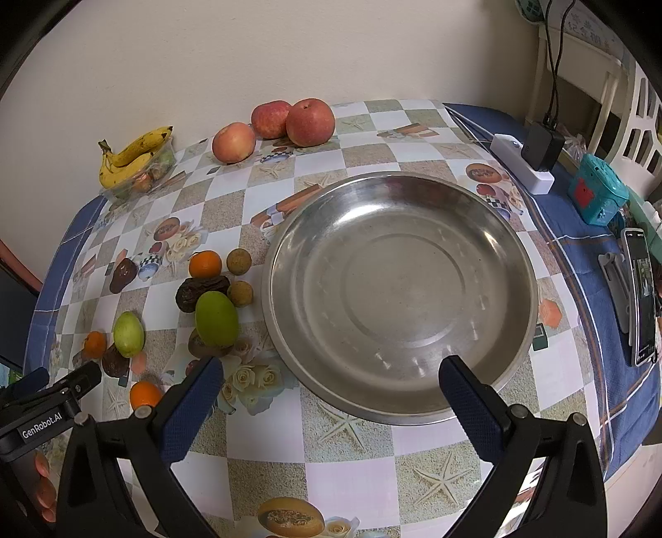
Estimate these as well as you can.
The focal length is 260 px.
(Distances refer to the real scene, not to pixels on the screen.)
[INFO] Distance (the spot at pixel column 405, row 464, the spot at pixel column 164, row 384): 0.226 meters
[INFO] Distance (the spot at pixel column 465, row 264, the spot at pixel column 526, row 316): 0.079 meters
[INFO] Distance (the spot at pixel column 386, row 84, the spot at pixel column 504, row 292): 0.447 meters
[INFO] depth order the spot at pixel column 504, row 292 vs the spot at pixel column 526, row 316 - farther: the spot at pixel column 504, row 292
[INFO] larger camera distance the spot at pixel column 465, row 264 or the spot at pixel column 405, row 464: the spot at pixel column 465, row 264
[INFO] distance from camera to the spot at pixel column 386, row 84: 0.379 meters
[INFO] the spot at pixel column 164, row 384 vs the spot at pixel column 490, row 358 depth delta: 0.033 meters
